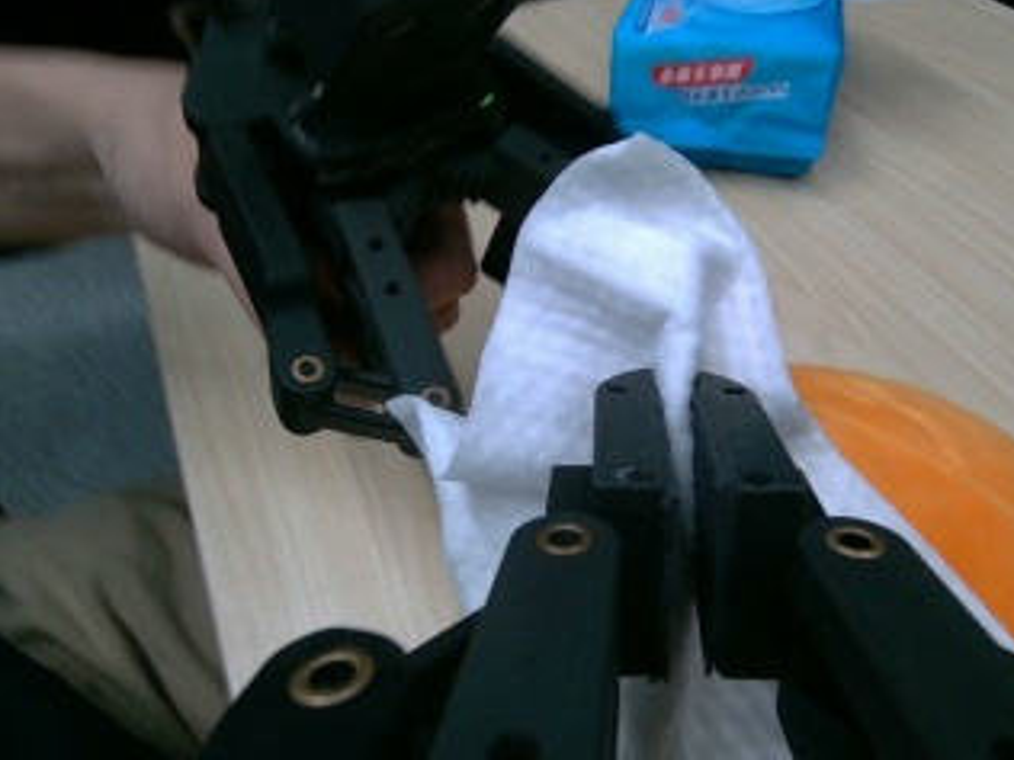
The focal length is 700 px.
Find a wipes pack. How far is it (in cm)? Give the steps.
Location: (730, 56)
Edges: (611, 83), (835, 83)
Size in the image = 835 - 611 = 224 px
Actual size ≈ 10.7 cm
Distance from the camera = focal length · actual size / size in the image = 700 · 10.7 / 224 = 33.4 cm
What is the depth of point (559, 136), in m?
0.177
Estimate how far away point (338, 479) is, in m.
0.246
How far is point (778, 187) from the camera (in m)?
0.362
